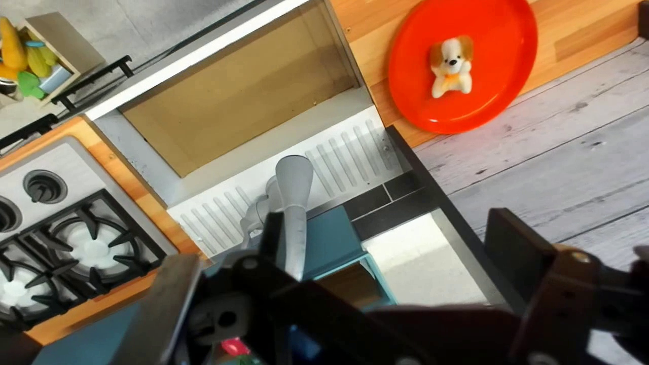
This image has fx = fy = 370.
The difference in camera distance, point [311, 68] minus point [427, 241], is 7.9 cm.
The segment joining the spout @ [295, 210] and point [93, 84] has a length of 69.3 cm.
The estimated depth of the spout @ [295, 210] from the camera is 31.4 cm.
